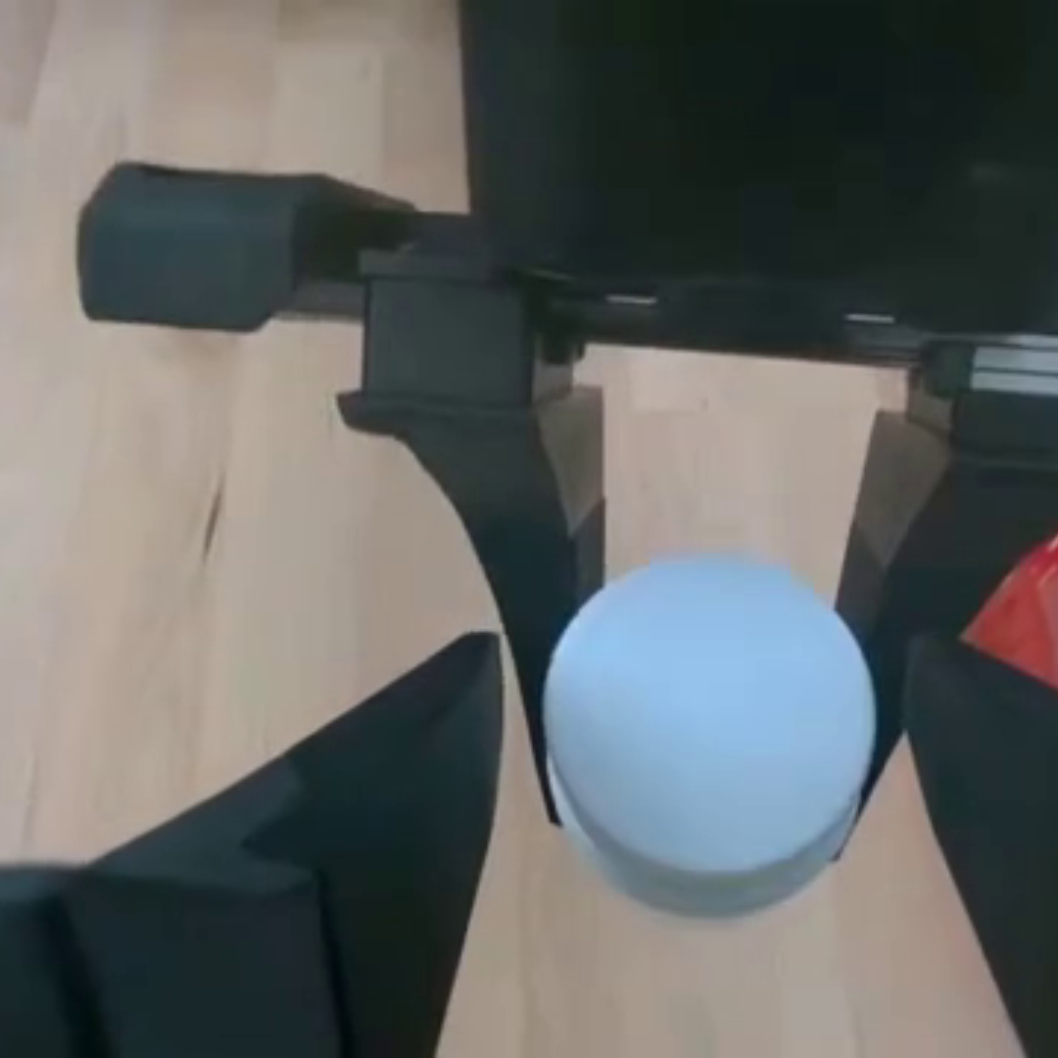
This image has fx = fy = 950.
Before I do anything, I need to know how wide the white cap at <709, 703> is. From the image, the width of the white cap at <709, 703> is estimated at 34 millimetres.
